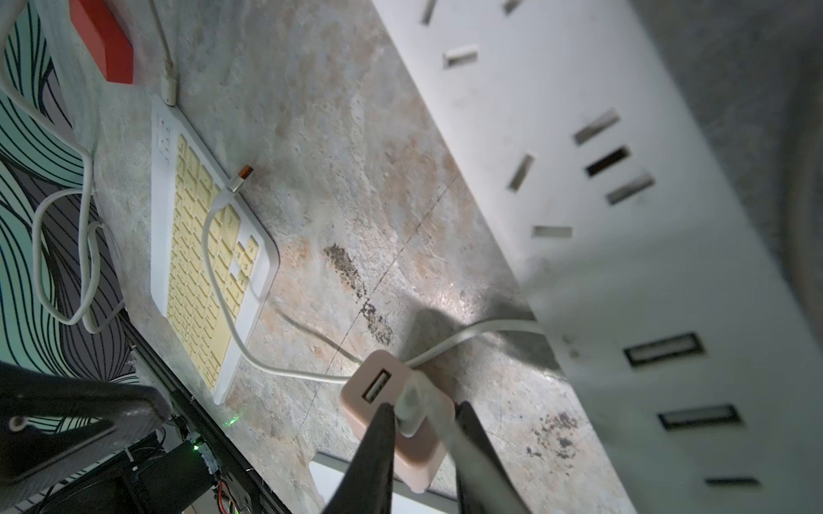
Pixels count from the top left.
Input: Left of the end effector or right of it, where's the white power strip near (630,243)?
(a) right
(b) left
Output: (a) right
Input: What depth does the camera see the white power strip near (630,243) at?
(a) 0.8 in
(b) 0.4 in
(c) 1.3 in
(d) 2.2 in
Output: (d) 2.2 in
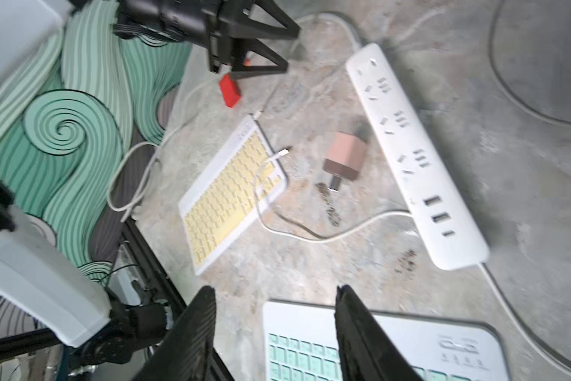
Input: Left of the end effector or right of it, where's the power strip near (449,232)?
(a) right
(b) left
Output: (a) right
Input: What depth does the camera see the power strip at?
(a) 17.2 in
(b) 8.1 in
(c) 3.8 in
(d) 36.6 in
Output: (b) 8.1 in
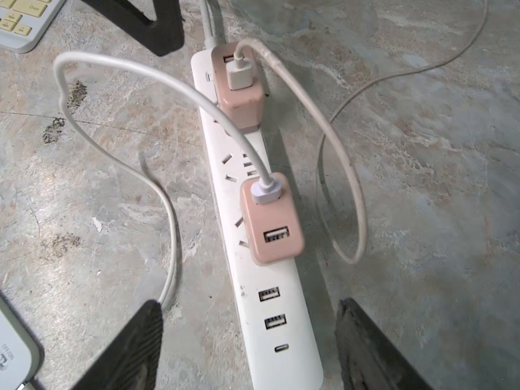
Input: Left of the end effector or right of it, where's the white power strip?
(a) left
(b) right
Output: (b) right
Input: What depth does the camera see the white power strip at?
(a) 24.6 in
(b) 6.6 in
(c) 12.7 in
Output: (b) 6.6 in
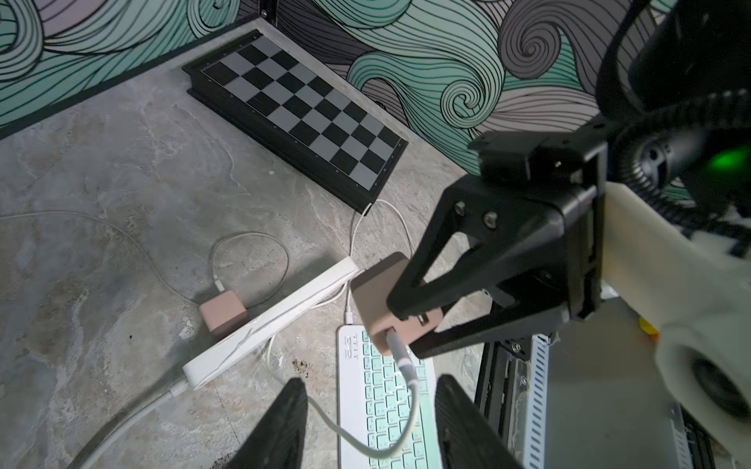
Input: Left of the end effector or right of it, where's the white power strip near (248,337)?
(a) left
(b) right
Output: (a) left
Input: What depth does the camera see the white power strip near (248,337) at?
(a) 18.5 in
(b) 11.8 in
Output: (b) 11.8 in
